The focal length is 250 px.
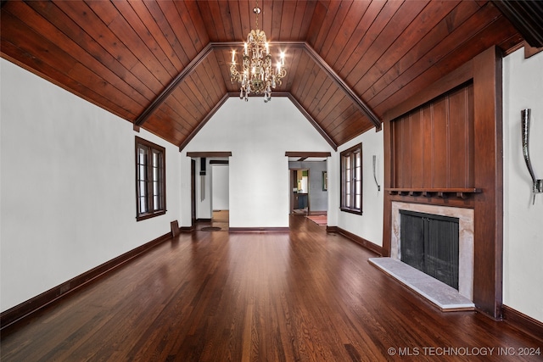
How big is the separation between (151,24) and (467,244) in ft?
14.3

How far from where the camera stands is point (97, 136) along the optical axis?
3.40 metres

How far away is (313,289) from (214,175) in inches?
426

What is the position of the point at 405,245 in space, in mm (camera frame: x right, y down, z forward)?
(2011, 964, 3688)

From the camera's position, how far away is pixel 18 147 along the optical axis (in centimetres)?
222

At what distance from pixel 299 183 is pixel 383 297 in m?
10.2

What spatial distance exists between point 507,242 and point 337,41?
315cm

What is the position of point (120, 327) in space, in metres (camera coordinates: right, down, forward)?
(-1.30, 1.27, 2.13)

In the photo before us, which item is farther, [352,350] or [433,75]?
[433,75]

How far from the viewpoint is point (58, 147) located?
106 inches

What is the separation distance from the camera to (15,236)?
2.19 m

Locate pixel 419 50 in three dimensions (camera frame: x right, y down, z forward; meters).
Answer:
(1.67, -1.47, 2.78)

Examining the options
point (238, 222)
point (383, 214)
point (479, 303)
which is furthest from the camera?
point (238, 222)

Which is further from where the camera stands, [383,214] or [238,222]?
[238,222]

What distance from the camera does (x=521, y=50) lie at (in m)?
2.05

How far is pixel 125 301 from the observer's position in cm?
263

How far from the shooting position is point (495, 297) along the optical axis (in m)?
2.20

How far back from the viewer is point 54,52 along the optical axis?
8.11 ft

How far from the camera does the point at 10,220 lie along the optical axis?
2.16 metres

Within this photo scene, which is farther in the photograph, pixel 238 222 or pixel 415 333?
pixel 238 222

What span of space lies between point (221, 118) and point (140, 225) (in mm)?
3491

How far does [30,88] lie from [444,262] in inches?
188

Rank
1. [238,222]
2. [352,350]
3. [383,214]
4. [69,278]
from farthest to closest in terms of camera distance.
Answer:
[238,222] > [383,214] > [69,278] > [352,350]
